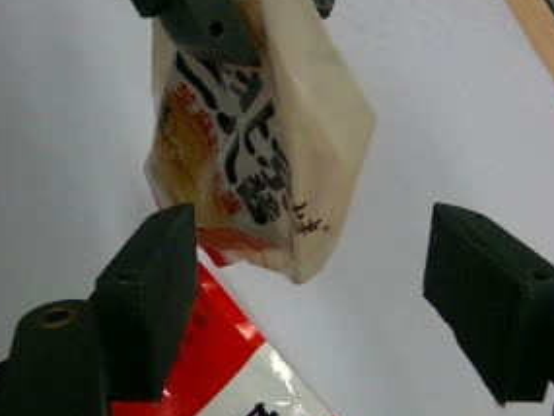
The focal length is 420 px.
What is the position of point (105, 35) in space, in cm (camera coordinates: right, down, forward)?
(-12.8, -12.9, 31.4)

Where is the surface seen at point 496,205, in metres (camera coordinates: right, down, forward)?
(0.172, -0.002, 0.330)

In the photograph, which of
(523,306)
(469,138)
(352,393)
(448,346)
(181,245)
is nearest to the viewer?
(523,306)

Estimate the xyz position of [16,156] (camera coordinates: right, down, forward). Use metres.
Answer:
(-0.164, -0.032, 0.264)

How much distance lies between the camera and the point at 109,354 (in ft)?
0.218

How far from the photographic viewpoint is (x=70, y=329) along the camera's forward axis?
0.203 ft

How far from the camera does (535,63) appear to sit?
40.5 centimetres

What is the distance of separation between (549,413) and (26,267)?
0.337m

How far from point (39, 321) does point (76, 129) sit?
24.7cm

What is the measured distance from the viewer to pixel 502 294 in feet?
0.234

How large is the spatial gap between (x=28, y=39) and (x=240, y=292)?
234 mm

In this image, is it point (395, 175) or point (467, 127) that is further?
point (467, 127)

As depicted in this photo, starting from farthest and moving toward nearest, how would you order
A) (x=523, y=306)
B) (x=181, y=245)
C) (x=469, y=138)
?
(x=469, y=138), (x=181, y=245), (x=523, y=306)

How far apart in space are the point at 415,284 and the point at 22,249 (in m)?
0.248

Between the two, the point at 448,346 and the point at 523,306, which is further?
the point at 448,346

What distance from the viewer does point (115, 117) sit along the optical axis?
29.0 centimetres

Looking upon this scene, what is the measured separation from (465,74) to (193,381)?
33.9 centimetres

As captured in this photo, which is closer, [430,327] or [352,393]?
[352,393]

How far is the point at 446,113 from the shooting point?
0.355 meters

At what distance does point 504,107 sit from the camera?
37.3 centimetres

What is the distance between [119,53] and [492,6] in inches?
14.38

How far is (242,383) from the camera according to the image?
0.758ft

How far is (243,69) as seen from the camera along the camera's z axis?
0.317 feet
